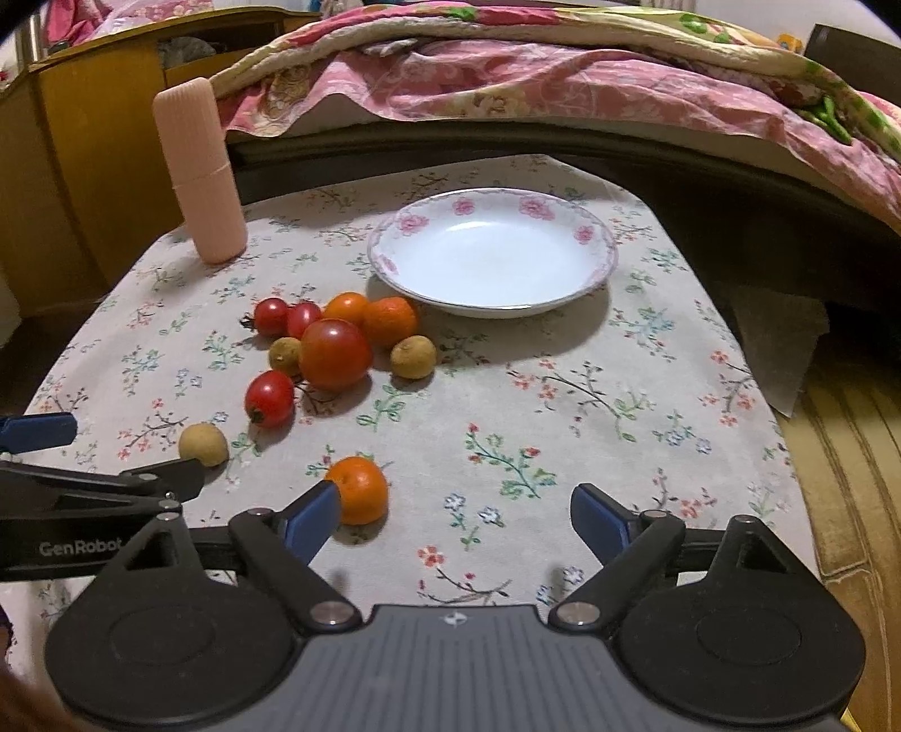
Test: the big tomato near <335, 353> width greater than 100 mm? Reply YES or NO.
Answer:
NO
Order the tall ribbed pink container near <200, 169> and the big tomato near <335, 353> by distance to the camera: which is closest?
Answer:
It looks like the big tomato is nearer.
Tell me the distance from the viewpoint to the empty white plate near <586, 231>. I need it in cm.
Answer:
31.8 cm from the camera.
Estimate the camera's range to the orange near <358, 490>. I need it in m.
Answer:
0.183 m or so.
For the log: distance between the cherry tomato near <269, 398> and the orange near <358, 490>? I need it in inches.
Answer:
3.2 in or so.
